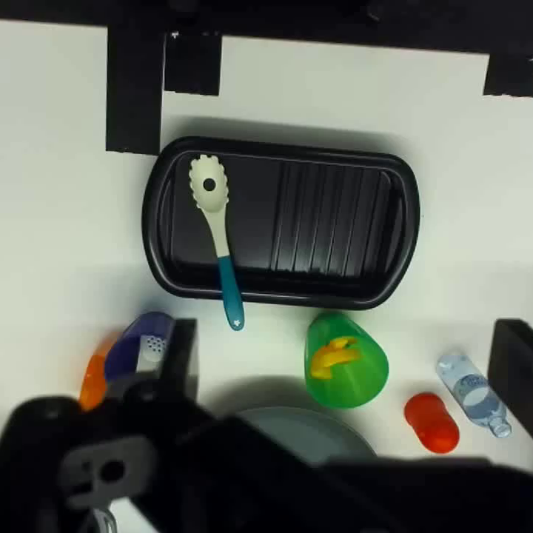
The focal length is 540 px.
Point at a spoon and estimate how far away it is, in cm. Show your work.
Pixel: (207, 172)
Endpoints: (201, 154), (243, 308)
Size in the image = sqrt((243 - 201)**2 + (308 - 154)**2) = 160 px
Actual size ~ 14.8 cm
Distance = focal length * actual size / size in the image = 540 * 14.8 / 160 = 50.0 cm
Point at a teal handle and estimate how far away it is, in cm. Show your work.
Pixel: (226, 272)
Endpoints: (222, 257), (238, 329)
Size in the image = sqrt((238 - 222)**2 + (329 - 257)**2) = 74 px
Actual size ~ 7.1 cm
Distance = focal length * actual size / size in the image = 540 * 7.1 / 74 = 51.8 cm
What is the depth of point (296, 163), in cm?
50.7
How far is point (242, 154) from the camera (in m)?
0.49
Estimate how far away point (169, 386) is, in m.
0.12
